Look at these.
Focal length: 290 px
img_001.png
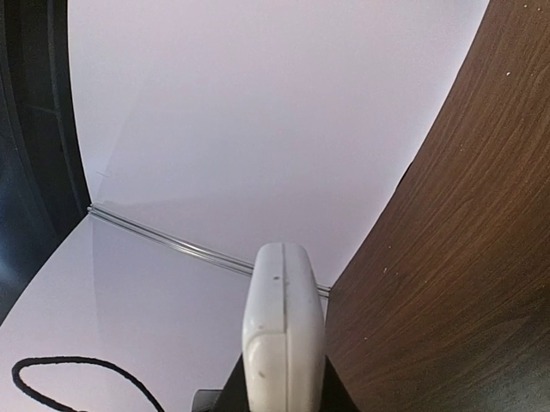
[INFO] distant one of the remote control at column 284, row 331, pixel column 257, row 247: Pixel column 257, row 247.
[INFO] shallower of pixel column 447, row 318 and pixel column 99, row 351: Pixel column 447, row 318.
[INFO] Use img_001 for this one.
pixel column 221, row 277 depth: 91.6 cm.
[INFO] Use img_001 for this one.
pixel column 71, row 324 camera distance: 64.7 cm.
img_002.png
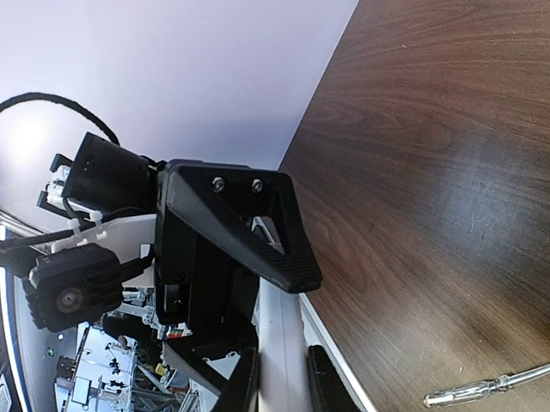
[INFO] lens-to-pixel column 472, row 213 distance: 22.2 cm.
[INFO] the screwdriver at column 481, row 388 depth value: 15.0 cm.
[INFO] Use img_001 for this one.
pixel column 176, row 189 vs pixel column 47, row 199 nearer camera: Pixel column 176, row 189.
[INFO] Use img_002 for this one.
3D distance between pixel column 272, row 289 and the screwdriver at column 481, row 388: 18.8 cm.
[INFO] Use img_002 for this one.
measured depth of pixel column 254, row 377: 7.4 cm.
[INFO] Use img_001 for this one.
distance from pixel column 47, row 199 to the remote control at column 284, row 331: 337.6 cm.
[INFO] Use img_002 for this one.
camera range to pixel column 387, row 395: 22.6 cm.
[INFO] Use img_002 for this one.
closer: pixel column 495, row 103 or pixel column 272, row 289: Pixel column 272, row 289.
